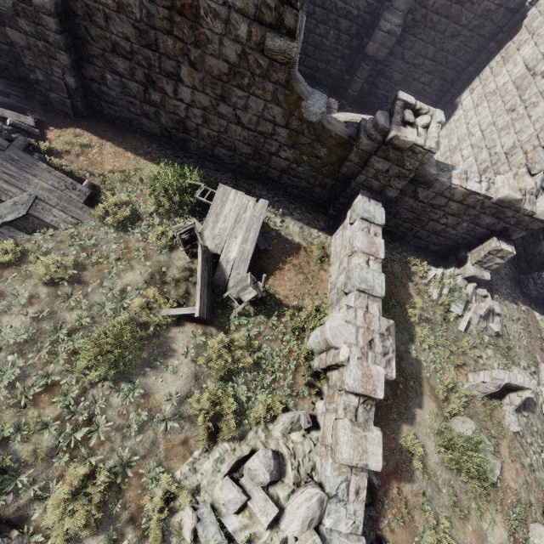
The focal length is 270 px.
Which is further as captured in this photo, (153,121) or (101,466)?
(153,121)

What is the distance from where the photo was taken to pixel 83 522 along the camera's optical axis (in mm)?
4129

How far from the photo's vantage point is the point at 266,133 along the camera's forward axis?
7.72 m

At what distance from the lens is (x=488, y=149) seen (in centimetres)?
1034

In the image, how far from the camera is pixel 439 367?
788cm

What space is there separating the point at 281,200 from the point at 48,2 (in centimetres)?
693

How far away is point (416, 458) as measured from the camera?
20.6ft

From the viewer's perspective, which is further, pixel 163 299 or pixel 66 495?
pixel 163 299

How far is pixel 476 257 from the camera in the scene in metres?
9.38

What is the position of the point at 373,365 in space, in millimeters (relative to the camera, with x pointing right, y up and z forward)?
(2085, -1928, 5582)

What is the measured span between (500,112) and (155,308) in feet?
45.6

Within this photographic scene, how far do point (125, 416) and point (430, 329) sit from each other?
8466mm

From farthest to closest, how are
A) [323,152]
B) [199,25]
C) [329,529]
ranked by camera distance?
[323,152], [199,25], [329,529]

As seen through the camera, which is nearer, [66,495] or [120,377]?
[66,495]

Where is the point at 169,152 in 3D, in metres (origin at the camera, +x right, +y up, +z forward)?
(-3.24, 3.78, 8.62)

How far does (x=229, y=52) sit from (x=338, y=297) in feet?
20.9

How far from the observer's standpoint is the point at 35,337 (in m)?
5.12

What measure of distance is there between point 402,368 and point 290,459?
13.3 feet

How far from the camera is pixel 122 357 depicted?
5398 mm

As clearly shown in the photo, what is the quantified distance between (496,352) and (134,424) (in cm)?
1062

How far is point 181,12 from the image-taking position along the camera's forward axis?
5.79 metres

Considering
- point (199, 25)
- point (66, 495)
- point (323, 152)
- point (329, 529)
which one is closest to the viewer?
point (66, 495)

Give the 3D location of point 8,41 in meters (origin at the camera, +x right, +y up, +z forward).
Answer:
(-6.81, 5.97, 7.04)
